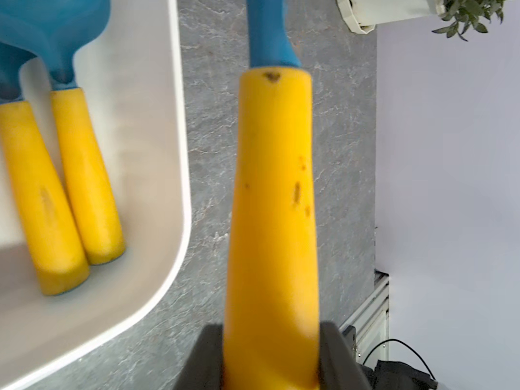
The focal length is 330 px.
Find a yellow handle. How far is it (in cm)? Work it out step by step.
Location: (272, 286)
Opposite edges: (228, 259), (316, 259)
Size in the image = 316 − 228 = 88 px
Real size ≈ 1.9 cm
Depth = focal length × real size ÷ size in the image = 330 × 1.9 ÷ 88 = 7.1 cm
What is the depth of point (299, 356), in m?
0.066
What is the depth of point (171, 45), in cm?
18.5
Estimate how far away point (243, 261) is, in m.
0.069
